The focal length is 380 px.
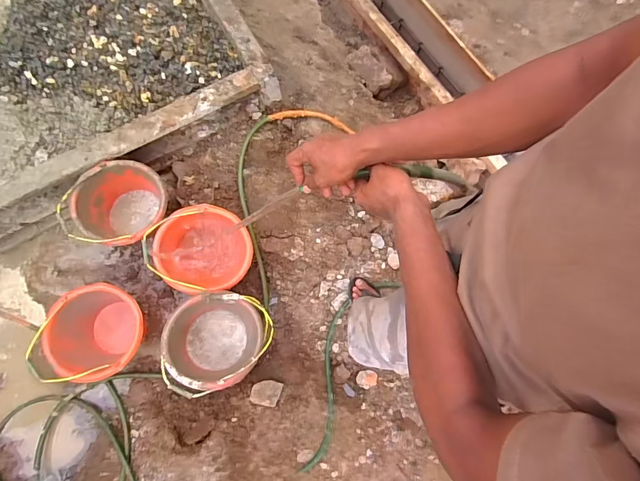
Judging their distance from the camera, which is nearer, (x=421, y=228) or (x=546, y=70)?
(x=546, y=70)

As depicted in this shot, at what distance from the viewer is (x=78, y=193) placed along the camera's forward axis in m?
1.268

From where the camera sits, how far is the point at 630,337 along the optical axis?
0.171 m

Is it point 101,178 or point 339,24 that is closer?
point 101,178

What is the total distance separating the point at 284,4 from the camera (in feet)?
5.938

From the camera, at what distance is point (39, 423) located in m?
1.330

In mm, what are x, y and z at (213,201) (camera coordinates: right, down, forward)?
(-404, -148, 1439)

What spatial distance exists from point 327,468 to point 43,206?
139.4cm

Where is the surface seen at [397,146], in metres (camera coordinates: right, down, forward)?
(0.097, -0.118, 0.476)

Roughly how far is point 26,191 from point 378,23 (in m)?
1.538

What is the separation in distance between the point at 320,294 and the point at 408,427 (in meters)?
0.576

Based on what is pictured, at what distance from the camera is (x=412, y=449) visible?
139.5 cm

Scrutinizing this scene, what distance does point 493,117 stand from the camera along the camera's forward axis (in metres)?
0.398

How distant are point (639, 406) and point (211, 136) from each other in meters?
1.508

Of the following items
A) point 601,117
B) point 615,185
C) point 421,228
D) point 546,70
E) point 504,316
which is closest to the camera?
point 615,185

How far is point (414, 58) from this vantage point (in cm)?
164.1

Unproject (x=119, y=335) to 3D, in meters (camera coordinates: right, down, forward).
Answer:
(-0.728, 0.344, 1.378)

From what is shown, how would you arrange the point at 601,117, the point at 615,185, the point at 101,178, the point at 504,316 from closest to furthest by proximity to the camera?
1. the point at 615,185
2. the point at 601,117
3. the point at 504,316
4. the point at 101,178

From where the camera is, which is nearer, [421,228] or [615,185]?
[615,185]

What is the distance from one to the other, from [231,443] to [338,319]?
1.790 ft

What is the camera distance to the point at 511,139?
39.8 centimetres

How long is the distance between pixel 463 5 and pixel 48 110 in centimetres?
184.3

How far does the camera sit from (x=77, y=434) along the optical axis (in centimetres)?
133.4
